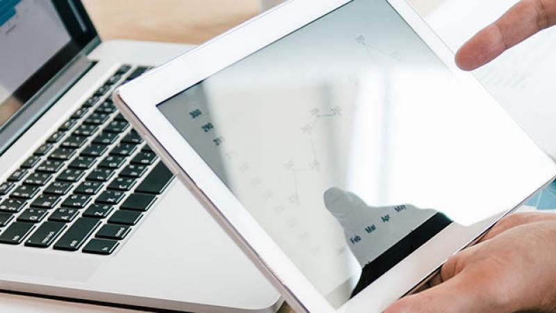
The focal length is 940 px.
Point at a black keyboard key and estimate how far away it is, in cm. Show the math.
Pixel: (77, 234)
Edges: (56, 249), (98, 220)
Span in pixels = √((98 − 56)² + (249 − 220)²) = 51 px
Real span ≈ 3.5 cm
Depth = focal length × real span / span in pixels = 940 × 3.5 / 51 = 64.5 cm
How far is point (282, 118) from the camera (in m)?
0.57
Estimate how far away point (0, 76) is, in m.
0.73
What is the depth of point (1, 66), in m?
0.73
